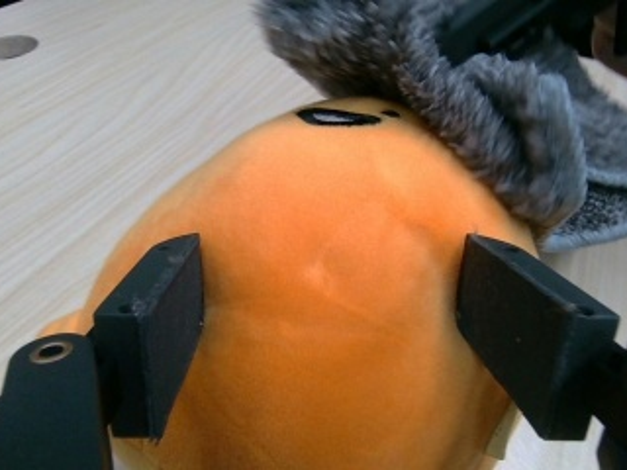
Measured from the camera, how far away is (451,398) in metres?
0.094

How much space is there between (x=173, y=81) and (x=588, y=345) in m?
0.332

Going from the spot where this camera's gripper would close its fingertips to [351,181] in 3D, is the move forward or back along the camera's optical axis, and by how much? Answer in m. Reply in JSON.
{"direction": "back", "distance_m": 0.018}

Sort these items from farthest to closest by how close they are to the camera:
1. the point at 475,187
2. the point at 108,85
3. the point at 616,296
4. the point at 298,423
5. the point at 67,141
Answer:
the point at 108,85, the point at 67,141, the point at 616,296, the point at 475,187, the point at 298,423

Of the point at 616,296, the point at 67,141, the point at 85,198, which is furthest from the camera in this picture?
the point at 67,141

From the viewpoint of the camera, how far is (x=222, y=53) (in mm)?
365

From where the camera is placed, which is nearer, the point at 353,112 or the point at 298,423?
the point at 298,423

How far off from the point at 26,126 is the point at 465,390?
313mm

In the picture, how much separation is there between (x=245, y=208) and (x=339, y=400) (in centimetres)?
4.6

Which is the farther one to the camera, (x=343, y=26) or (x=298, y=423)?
(x=343, y=26)

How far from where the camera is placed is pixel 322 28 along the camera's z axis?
0.131 meters

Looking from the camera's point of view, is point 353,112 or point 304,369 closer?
point 304,369

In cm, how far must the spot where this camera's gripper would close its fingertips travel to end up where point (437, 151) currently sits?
4.6

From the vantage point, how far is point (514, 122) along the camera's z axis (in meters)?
0.126

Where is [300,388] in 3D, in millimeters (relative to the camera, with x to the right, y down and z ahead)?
(-3, 32, 89)

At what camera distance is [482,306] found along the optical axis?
9.0 centimetres

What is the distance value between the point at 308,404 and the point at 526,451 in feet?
0.377

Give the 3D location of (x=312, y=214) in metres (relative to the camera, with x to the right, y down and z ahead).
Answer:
(0.000, -0.005, 0.093)

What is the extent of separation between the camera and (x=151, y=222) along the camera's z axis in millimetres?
106

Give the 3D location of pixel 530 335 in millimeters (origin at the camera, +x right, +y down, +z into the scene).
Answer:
(38, 18, 75)

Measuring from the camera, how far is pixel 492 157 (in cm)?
12.6

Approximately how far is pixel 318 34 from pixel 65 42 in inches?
13.51

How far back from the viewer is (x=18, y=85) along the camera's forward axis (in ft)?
1.032

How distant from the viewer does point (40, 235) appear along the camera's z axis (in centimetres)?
21.4

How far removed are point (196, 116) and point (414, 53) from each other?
0.207m

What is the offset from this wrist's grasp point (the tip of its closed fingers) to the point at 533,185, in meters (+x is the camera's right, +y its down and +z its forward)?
(0.059, -0.022, 0.011)

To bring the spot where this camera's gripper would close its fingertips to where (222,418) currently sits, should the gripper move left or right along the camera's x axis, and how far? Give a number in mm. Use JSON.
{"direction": "left", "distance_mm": 24}
